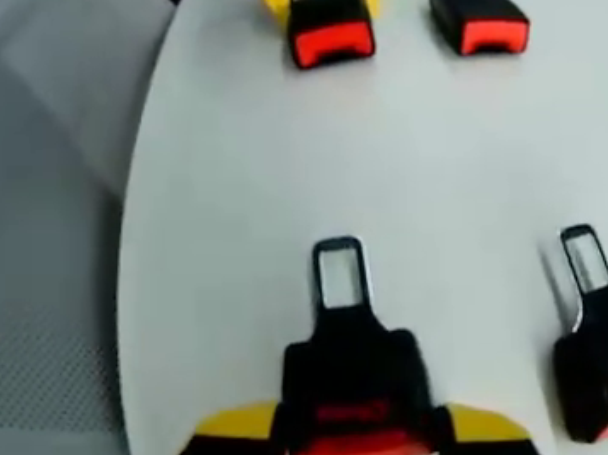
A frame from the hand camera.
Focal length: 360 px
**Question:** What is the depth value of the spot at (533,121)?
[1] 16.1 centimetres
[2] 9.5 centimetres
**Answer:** 1

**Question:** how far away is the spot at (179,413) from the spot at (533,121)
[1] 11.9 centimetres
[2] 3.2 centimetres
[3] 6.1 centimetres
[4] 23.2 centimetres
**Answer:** 4

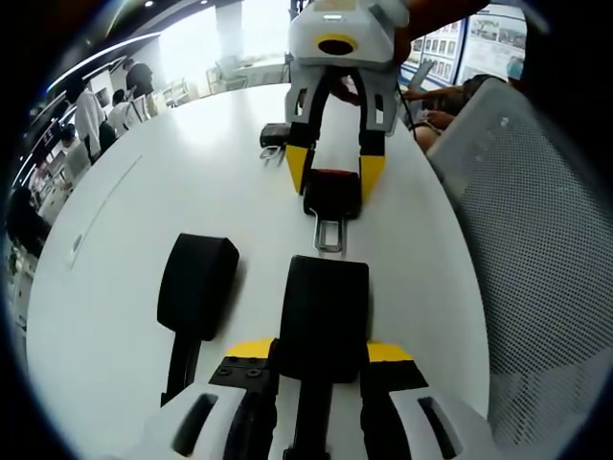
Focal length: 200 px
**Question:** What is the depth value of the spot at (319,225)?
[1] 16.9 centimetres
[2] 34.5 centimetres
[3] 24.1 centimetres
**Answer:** 1

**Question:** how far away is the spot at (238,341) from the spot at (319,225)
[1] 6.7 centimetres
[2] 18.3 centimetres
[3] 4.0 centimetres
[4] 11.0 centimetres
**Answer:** 4

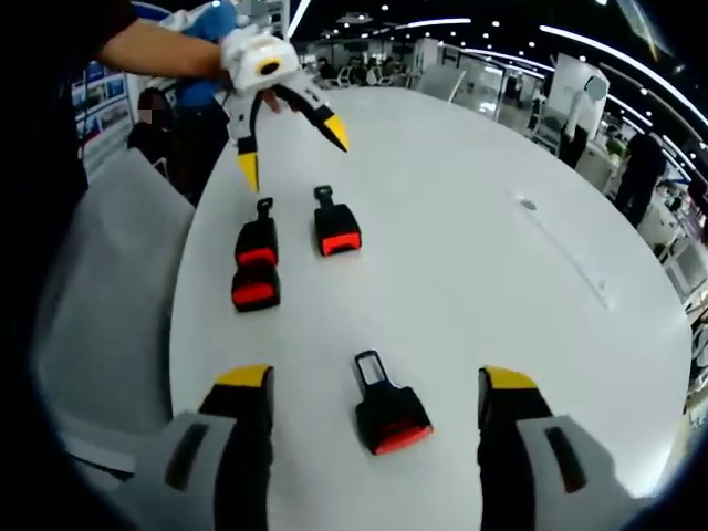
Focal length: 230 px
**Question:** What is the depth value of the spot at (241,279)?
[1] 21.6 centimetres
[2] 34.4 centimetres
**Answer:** 1

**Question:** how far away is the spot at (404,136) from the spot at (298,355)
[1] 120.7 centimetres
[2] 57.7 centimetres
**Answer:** 2

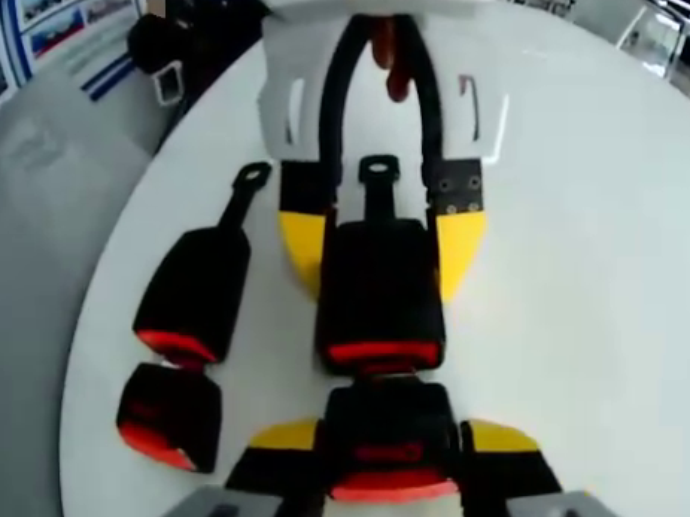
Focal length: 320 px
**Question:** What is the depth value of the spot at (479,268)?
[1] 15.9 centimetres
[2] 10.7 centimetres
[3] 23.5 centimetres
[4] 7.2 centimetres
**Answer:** 1

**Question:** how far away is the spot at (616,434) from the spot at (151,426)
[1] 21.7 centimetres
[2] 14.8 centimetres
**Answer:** 1

